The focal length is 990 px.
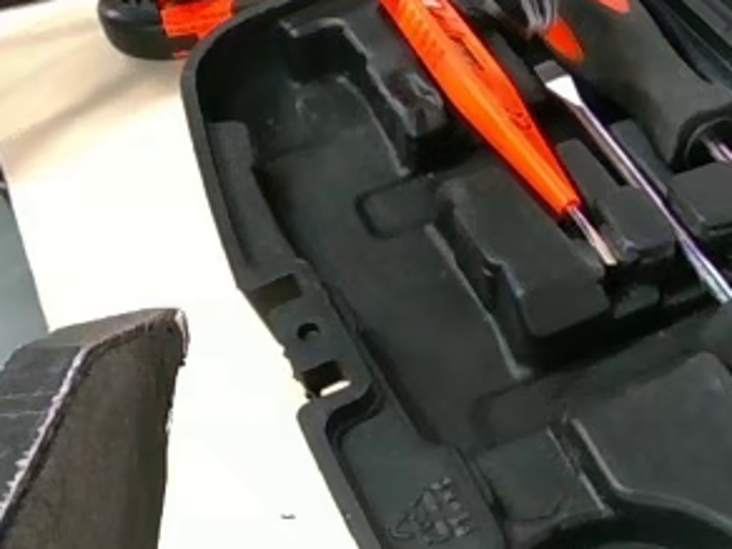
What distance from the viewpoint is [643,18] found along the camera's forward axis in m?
0.271

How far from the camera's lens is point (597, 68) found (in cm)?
27.1

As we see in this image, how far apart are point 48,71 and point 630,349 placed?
22.4 cm

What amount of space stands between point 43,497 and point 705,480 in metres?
0.151

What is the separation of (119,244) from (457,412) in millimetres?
114

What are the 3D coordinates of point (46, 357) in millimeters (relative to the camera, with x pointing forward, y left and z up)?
(78, 24, -6)

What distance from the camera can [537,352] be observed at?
0.738 ft

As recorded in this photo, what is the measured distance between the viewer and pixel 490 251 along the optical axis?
9.10 inches

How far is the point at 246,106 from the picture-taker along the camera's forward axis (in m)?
0.293

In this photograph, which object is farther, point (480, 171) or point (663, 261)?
point (480, 171)

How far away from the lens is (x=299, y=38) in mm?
298

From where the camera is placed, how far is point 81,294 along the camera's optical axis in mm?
274

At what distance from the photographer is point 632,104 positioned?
0.261 meters

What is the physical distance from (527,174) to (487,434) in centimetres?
6.7

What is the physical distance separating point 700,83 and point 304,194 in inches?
4.27

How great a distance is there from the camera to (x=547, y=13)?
25.4 cm

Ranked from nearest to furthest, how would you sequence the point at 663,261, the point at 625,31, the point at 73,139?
the point at 663,261, the point at 625,31, the point at 73,139

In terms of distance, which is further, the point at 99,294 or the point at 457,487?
the point at 99,294

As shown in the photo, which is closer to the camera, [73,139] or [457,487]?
[457,487]

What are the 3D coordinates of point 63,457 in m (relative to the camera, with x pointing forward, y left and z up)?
(0.069, 0.021, -0.013)

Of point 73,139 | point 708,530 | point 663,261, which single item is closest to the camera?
point 708,530

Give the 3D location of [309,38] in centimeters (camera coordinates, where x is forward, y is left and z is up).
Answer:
(29.9, 1.6, 6.9)

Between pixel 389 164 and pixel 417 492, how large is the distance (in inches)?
4.44
